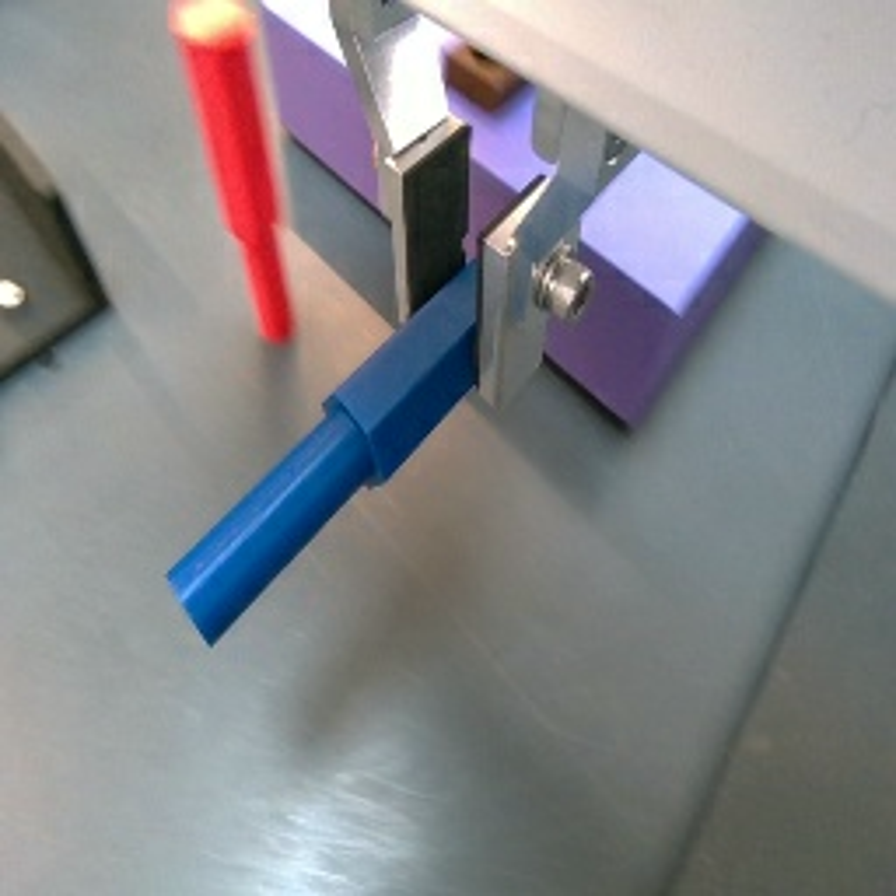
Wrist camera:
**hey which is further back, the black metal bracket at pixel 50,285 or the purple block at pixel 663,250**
black metal bracket

